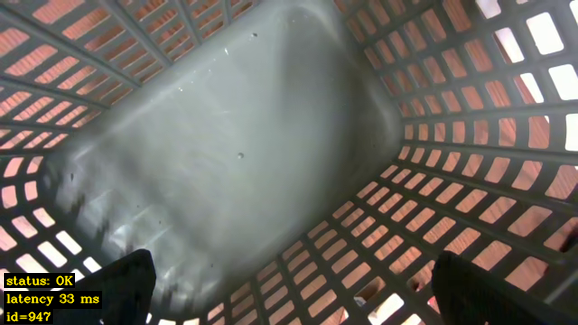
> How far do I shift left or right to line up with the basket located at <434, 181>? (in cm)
right 13.1
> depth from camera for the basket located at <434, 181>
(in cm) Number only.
26.8
